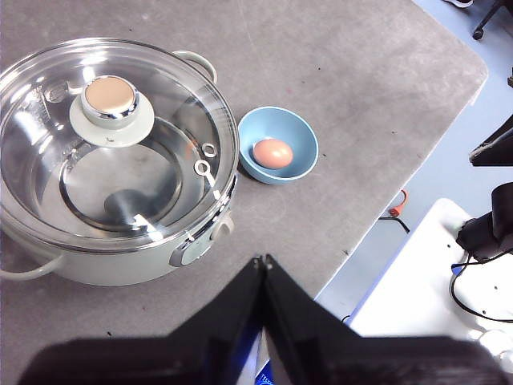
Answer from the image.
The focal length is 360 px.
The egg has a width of 0.06m.
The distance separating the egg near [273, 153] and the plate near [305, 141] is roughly 0.06m.
